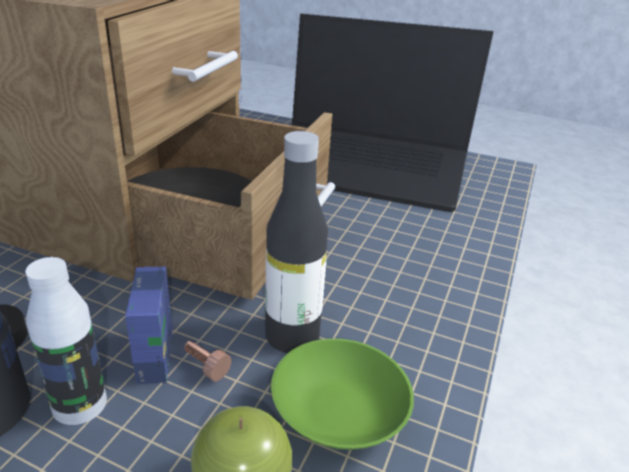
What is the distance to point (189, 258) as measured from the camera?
643mm

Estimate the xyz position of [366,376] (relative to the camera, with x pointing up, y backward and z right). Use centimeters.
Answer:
(-13.8, -55.2, 5.0)

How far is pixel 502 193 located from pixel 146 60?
61.2 cm

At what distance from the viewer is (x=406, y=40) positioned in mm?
994

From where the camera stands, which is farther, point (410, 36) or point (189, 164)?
point (410, 36)

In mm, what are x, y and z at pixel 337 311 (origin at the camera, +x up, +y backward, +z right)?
(-88, -650, 26)

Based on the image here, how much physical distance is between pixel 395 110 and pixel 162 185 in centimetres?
46.4

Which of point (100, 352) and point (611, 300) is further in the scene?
point (611, 300)

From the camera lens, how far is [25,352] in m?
0.56

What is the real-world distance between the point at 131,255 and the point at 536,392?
4.402 ft

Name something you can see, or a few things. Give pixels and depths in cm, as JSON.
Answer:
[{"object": "bolt", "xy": [212, 362], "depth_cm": 53.2}, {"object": "bottle", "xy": [296, 250], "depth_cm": 51.7}]

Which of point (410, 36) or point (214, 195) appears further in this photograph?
point (410, 36)

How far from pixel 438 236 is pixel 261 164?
0.28 metres

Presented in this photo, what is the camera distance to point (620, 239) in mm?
2354

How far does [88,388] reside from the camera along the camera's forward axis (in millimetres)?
479

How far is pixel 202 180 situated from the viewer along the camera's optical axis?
857 millimetres

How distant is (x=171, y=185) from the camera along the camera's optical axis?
2.770 feet

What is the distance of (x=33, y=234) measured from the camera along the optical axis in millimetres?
695
